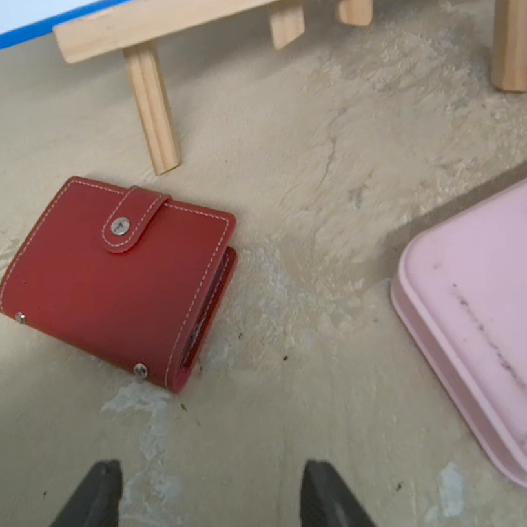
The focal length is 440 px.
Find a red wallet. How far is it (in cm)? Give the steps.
Position in the image: (120, 268)
Edge pixels: (86, 350), (153, 191)
Size in pixels = √((153 - 86)² + (350 - 191)²) = 173 px
True size ≈ 8.0 cm
Distance = focal length × true size / size in pixels = 440 × 8.0 / 173 = 20.3 cm
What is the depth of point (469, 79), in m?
0.23
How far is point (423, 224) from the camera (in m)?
0.20
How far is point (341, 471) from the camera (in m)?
0.17
